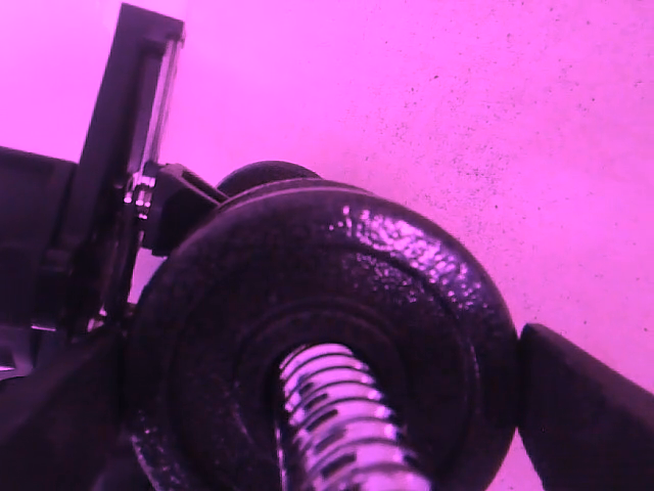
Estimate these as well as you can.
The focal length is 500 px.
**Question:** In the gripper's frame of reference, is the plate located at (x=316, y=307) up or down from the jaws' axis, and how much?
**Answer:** up by 0.017 m

